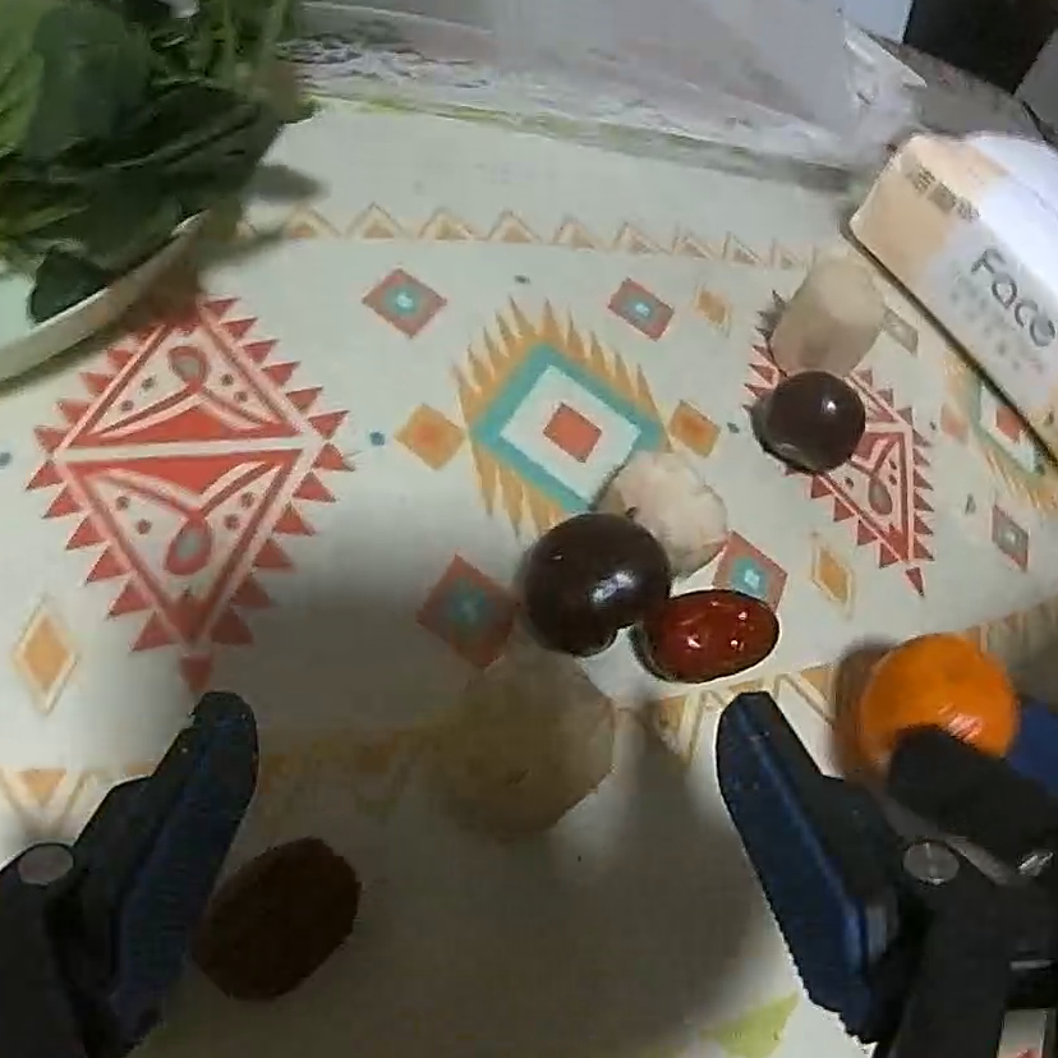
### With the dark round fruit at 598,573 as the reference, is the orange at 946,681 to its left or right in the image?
right

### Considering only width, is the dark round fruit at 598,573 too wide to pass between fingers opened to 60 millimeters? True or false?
False

